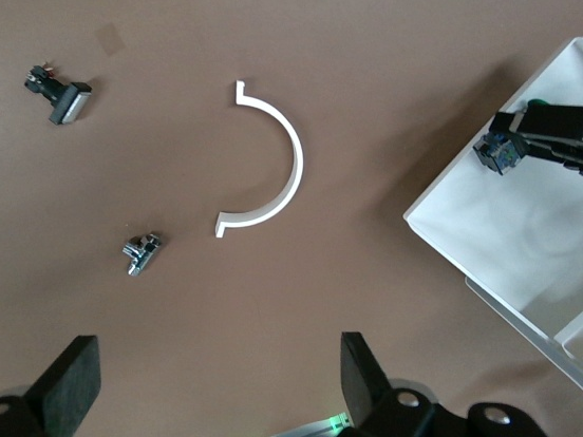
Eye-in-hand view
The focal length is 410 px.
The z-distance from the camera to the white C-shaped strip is 0.517 meters.
